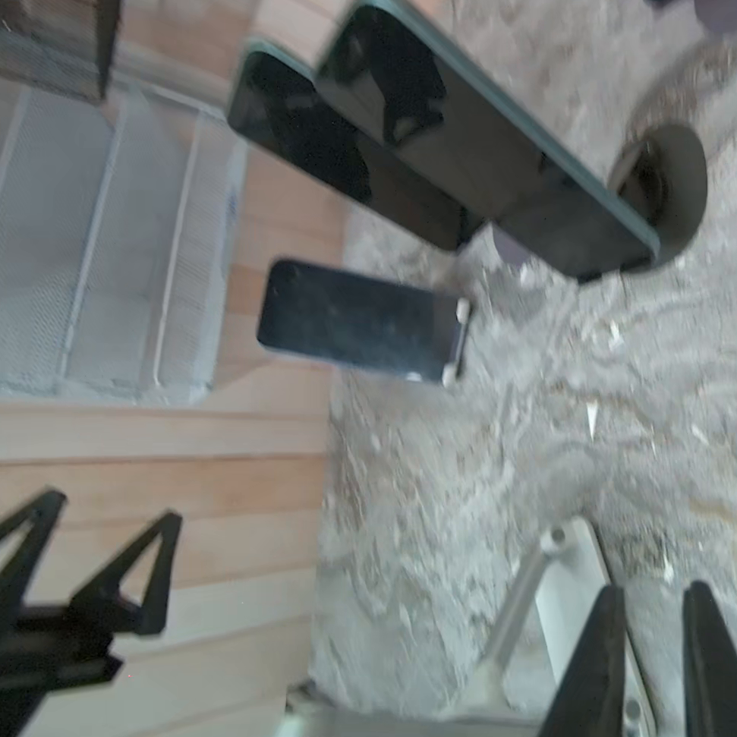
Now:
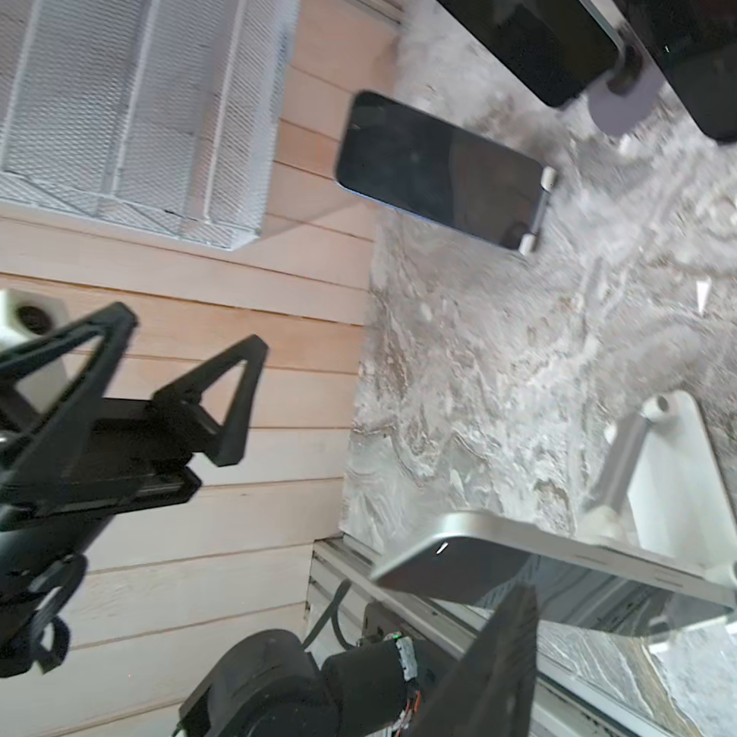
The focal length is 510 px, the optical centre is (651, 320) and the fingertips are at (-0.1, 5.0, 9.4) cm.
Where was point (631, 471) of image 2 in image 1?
[525, 612]
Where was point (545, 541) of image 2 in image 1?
[398, 728]
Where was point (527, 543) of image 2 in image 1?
[376, 734]
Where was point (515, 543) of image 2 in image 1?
out of view
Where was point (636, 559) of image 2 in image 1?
[501, 725]
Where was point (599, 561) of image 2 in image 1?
out of view
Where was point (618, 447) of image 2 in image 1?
[514, 587]
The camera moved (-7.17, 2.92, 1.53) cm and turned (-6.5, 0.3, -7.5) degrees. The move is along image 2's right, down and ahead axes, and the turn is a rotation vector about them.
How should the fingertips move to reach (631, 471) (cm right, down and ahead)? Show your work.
Match in image 1: (525, 612)
Lens distortion: small
With the camera's turn undone = (525, 612) rotated by (6.5, -0.3, 7.5) degrees = (498, 522)
Parallax in x = 498 − 631 = -133 px
Pixels from centre = 498 − 651 = -153 px
Depth = (focal length × move right − pixels from centre × move ahead) ÷ parallax = (510 × (-7.17) − (-153) × 1.53) ÷ (-133) = (-3656.7 − (-234.09)) ÷ (-133) = -3422.61 ÷ (-133) = 25.7 cm
Right of the camera ≈ -1.0 cm
Down from the camera ≈ 7.2 cm
Offset = (right, down, depth) − fingertips = (-1.0, 7.2, 25.7) − (-0.1, 5.0, 9.4) = (-0.9, 2.2, 16.3) cm
If I closed now, would that point be between the fingertips? no
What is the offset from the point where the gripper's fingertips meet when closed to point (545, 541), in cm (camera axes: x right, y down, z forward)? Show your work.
Match in image 1: (398, 728)
Lens distortion: small
With the camera's turn undone = (398, 728) rotated by (6.5, -0.3, 7.5) degrees = (370, 609)
Parallax in x = 370 − 545 = -175 px
Pixels from centre = 370 − 651 = -281 px
Depth = (focal length × move right − pixels from centre × move ahead) ÷ parallax = (510 × (-7.17) − (-281) × 1.53) ÷ (-175) = (-3656.7 − (-429.93)) ÷ (-175) = -3226.77 ÷ (-175) = 18.4 cm
Right of the camera ≈ -3.8 cm
Down from the camera ≈ 7.5 cm
Offset = (right, down, depth) − fingertips = (-3.8, 7.5, 18.4) − (-0.1, 5.0, 9.4) = (-3.7, 2.5, 9.0) cm
If I closed now, would that point be between the fingertips? no
